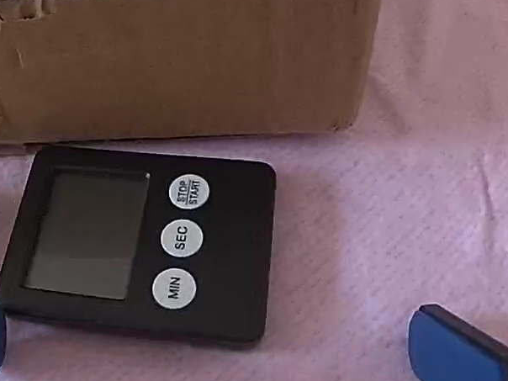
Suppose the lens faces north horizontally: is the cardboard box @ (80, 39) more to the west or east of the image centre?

west

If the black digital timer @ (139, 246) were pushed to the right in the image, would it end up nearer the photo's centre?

yes

